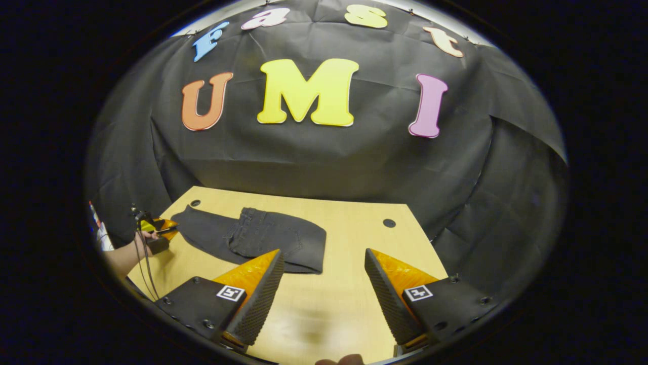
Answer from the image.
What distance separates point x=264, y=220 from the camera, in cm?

The camera is separated from point x=264, y=220 by 46.3 centimeters.

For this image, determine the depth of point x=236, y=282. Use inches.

The distance between the lens and point x=236, y=282 is 3.1 inches.

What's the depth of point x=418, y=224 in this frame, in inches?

The camera sees point x=418, y=224 at a depth of 23.9 inches.

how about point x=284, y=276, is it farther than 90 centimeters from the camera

No

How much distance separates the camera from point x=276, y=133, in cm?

The camera sees point x=276, y=133 at a depth of 56.1 centimeters.

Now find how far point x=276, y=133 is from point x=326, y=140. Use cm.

The segment joining point x=326, y=140 and point x=276, y=133 has a length of 19.2 centimeters.

